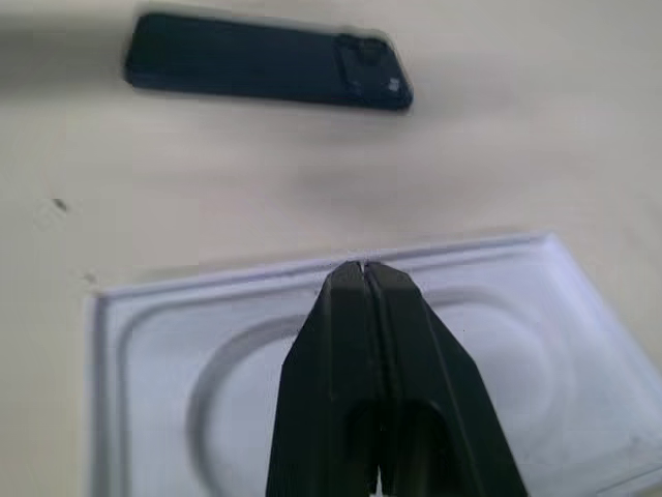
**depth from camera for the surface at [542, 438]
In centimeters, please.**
13.1 centimeters

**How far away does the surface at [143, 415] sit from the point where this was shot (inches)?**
4.4 inches

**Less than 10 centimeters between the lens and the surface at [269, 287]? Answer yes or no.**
no

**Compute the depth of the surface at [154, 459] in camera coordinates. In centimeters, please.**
10.6 centimeters

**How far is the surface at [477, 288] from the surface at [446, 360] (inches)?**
4.1 inches

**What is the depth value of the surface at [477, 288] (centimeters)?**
16.1 centimeters

